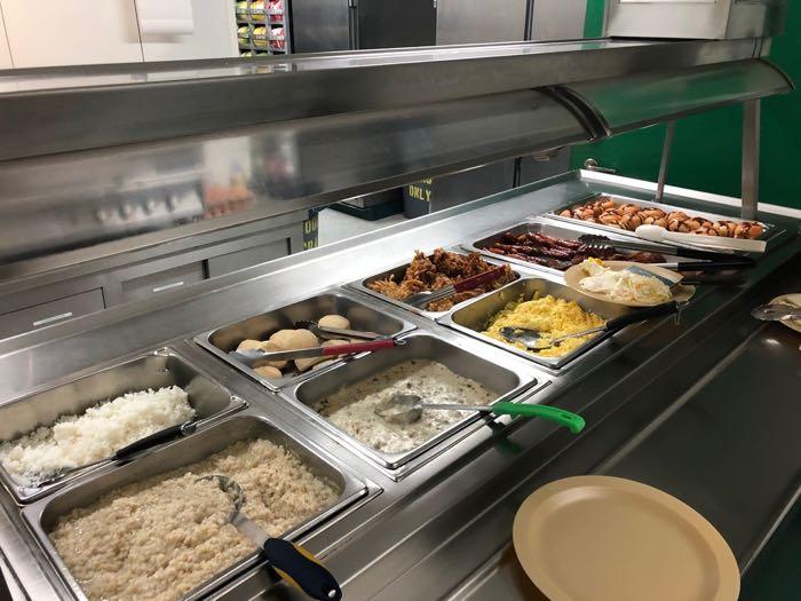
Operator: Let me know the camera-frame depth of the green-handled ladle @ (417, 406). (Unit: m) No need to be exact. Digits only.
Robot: 1.4
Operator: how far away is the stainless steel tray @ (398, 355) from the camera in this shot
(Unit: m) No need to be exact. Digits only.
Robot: 1.5
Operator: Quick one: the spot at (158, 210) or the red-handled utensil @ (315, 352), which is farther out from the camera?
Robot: red-handled utensil @ (315, 352)
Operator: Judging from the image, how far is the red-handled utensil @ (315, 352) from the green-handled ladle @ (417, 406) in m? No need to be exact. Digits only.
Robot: 0.2
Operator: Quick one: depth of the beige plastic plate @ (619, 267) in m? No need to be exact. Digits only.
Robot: 1.8
